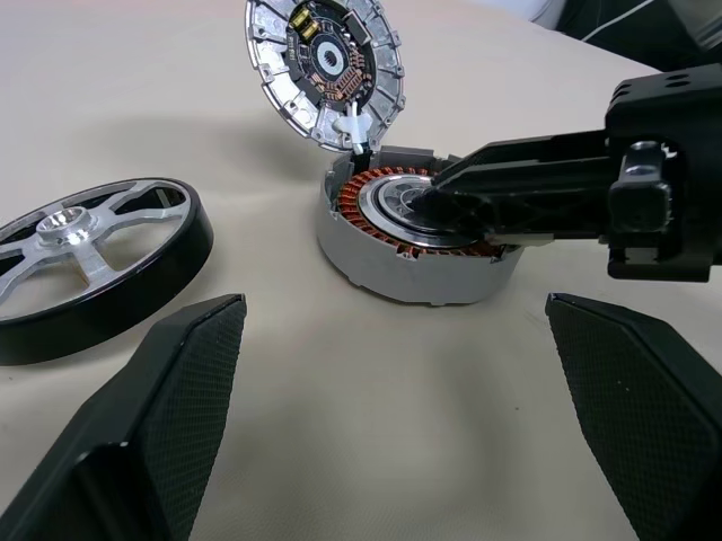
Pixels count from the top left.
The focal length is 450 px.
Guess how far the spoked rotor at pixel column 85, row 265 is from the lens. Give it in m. 0.130
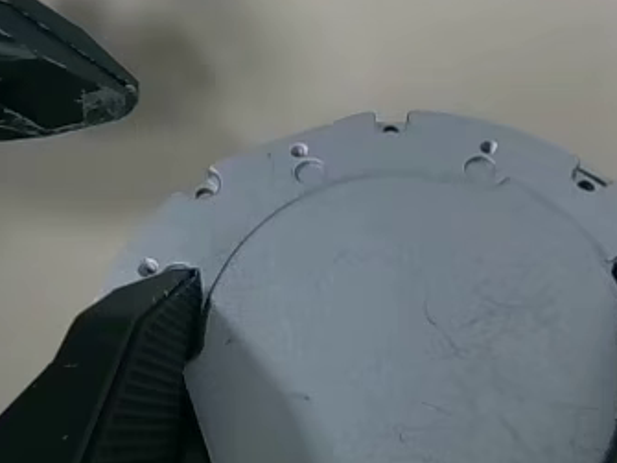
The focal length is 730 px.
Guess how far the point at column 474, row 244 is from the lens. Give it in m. 0.096
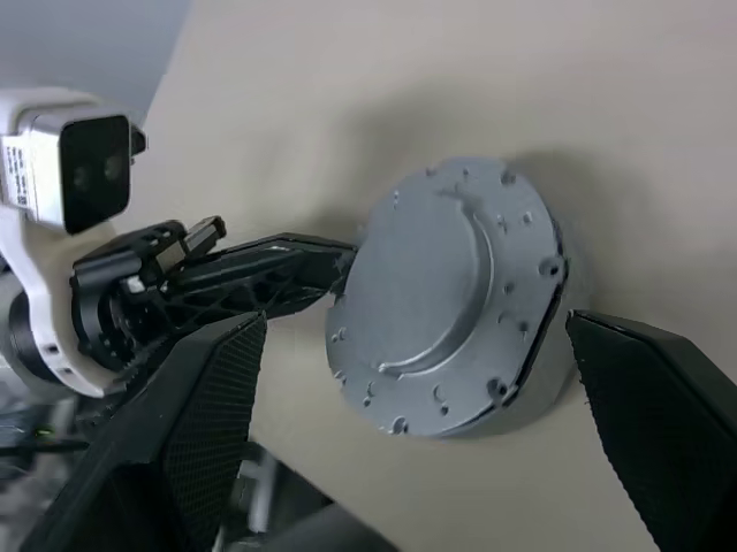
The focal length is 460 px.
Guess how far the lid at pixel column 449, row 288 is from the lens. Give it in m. 0.135
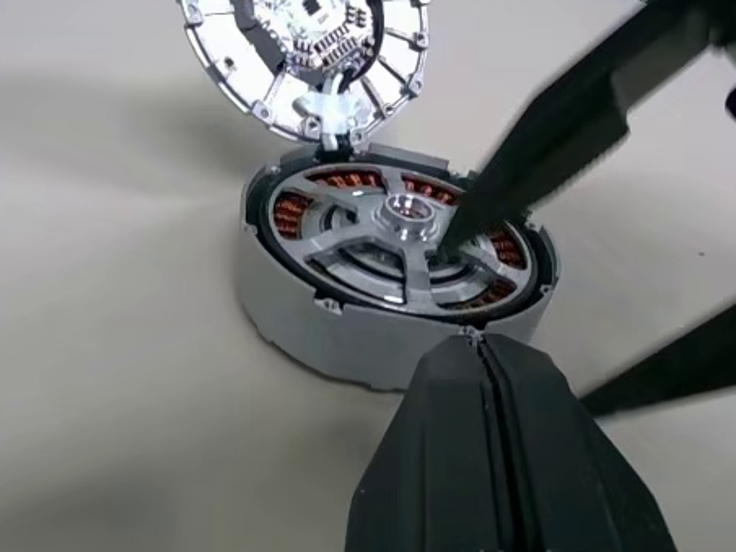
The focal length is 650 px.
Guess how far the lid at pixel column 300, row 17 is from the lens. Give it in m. 0.206
